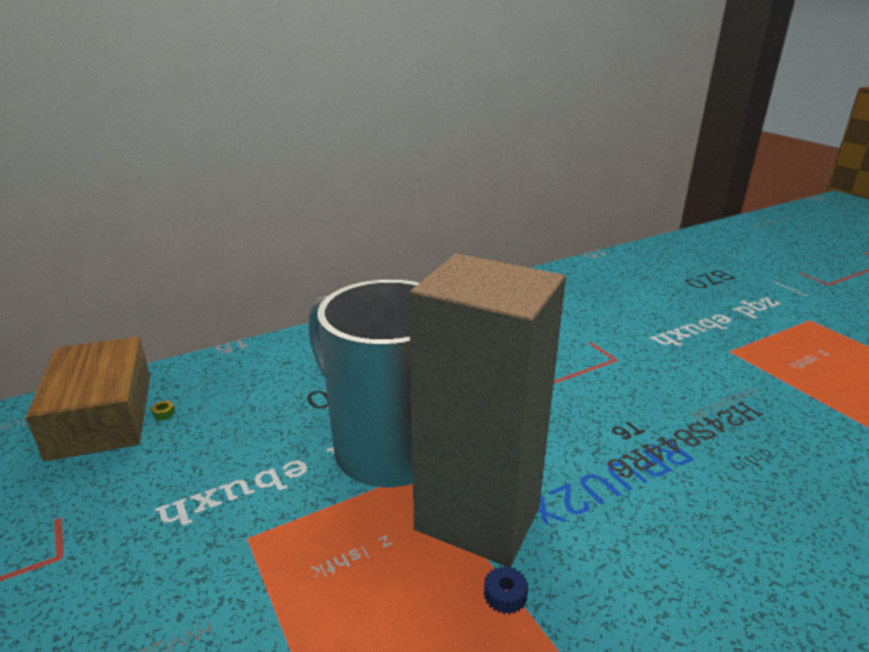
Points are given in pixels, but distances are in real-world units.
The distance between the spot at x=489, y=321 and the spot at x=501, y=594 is 13 centimetres.
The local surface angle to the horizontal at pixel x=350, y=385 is 89°.
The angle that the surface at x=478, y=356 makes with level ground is 90°.
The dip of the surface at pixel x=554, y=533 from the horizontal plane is 0°.
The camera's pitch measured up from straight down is 60°.
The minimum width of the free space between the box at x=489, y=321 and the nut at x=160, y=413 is 19 centimetres.
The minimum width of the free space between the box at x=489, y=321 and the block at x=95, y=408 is 19 centimetres.
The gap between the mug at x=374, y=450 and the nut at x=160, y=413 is 10 centimetres.
